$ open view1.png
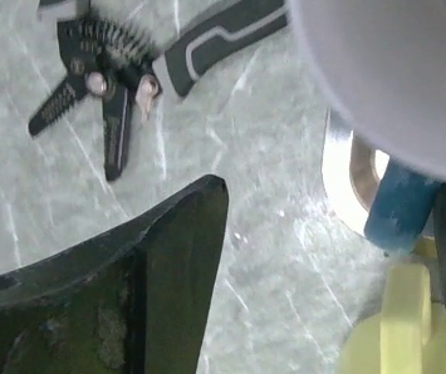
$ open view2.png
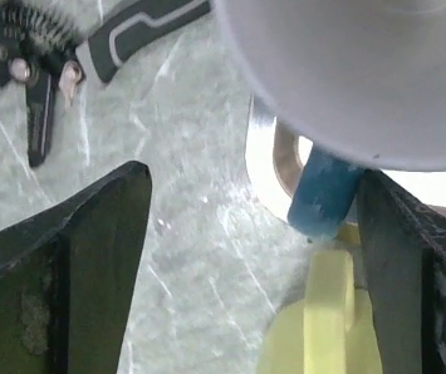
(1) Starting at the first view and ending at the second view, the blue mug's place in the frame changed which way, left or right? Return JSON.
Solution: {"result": "left"}
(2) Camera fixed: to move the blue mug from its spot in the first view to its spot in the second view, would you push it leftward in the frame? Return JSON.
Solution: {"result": "yes"}
